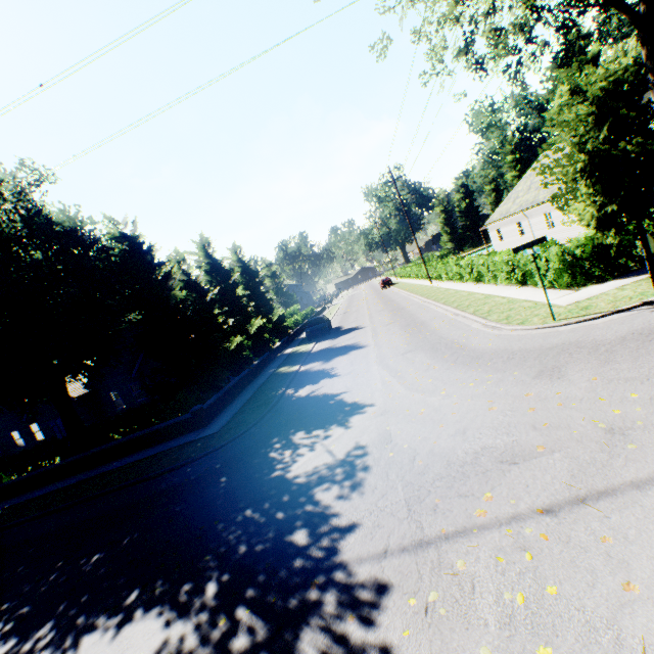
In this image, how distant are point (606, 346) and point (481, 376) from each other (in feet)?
8.63

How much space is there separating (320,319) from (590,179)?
20763mm

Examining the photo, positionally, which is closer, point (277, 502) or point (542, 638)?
point (542, 638)

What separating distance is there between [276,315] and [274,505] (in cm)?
2708

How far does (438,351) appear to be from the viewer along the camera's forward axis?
11.7 metres

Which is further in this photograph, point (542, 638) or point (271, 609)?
point (271, 609)

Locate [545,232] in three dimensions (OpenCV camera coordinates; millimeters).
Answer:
(19140, -8292, 28688)

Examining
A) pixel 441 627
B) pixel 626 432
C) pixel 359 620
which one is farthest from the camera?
pixel 626 432

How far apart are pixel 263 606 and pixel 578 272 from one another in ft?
45.6

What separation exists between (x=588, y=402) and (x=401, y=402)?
4.05m

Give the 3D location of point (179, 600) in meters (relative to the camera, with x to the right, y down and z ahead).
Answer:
(-2.26, 4.19, 5.01)

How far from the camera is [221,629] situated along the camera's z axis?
4.21m

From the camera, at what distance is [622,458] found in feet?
14.1

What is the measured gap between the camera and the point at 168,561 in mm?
6059

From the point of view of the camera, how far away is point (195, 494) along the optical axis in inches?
327

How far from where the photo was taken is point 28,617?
6117 mm

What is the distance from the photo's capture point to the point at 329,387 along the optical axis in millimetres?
12648

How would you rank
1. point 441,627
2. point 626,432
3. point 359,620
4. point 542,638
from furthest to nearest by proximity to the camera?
point 626,432, point 359,620, point 441,627, point 542,638

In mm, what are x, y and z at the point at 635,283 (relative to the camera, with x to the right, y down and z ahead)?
(9525, -1343, 10109)

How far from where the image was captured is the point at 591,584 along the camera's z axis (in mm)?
3109

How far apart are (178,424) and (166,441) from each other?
2.91 feet

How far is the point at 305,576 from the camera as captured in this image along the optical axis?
4.51 metres

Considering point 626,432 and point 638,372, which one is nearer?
point 626,432
